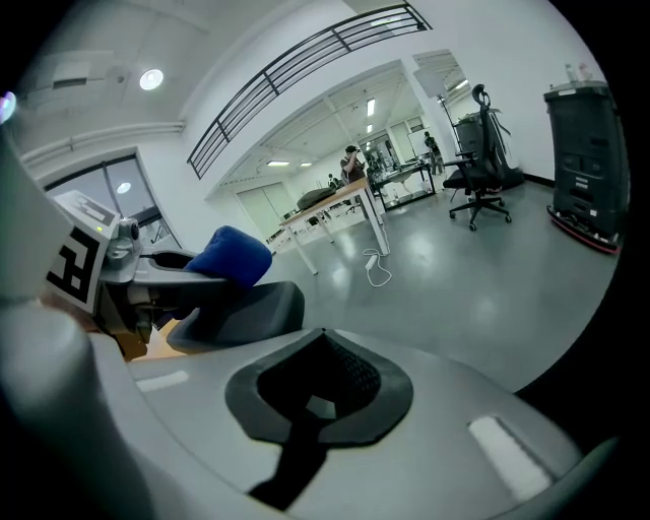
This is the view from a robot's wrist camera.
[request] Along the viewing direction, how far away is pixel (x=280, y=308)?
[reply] about 12.4 centimetres
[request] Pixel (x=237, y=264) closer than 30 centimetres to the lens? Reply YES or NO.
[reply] YES
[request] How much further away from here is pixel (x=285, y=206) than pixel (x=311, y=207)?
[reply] about 530.3 centimetres
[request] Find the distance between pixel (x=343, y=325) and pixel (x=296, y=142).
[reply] about 460.5 centimetres
